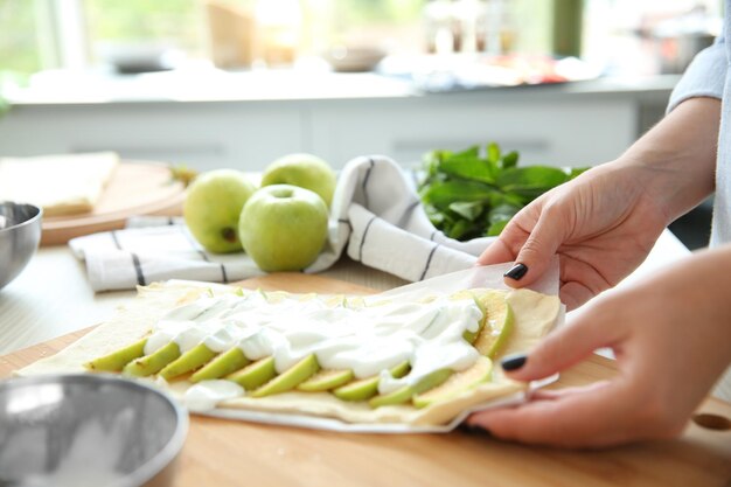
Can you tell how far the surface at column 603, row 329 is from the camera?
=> Maybe 73.6 centimetres.
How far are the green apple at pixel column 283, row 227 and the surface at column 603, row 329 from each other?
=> 36.1 centimetres
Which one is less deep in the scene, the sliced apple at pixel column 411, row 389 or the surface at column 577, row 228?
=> The sliced apple at pixel column 411, row 389 is closer to the camera.
